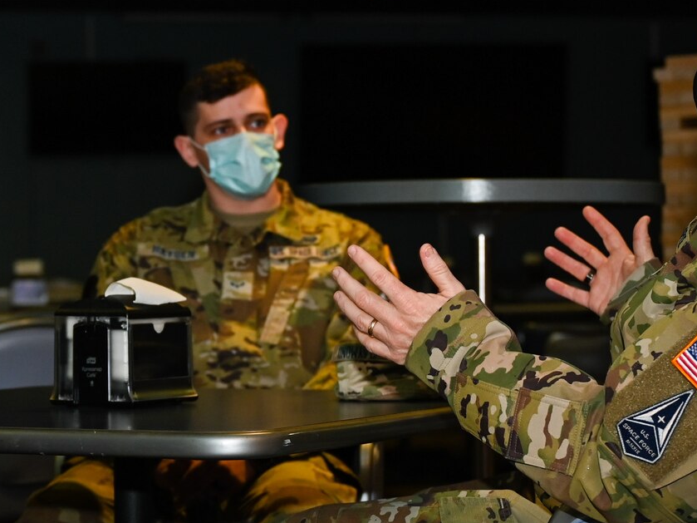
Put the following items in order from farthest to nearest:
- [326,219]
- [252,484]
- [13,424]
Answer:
[326,219] > [252,484] > [13,424]

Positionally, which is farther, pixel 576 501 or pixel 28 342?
pixel 28 342

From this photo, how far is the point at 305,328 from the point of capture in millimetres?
3037

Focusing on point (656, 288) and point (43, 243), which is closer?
point (656, 288)

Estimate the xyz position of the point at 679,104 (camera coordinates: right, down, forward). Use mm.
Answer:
(1042, -497, 4792)

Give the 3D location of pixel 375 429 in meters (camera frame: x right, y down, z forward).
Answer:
(0.03, 0.21, 1.84)

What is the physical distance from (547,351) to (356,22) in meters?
6.71

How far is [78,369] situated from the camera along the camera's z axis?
208 cm

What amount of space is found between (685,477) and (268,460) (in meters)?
1.46

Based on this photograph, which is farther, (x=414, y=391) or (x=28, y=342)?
(x=28, y=342)

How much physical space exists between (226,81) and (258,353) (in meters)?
0.59

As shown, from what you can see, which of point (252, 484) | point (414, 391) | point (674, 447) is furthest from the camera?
point (252, 484)

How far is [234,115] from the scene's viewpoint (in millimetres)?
3099

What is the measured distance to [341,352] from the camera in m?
2.20

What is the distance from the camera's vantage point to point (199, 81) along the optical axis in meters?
3.15

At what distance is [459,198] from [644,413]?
1.01 metres

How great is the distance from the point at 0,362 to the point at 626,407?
1554 millimetres

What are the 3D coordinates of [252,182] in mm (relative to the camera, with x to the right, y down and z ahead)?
(-202, -167, 3100)

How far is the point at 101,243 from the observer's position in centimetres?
1118

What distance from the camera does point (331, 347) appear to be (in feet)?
9.83

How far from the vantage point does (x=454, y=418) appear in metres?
1.98

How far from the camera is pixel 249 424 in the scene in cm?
175

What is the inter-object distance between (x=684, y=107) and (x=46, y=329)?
2.65 metres
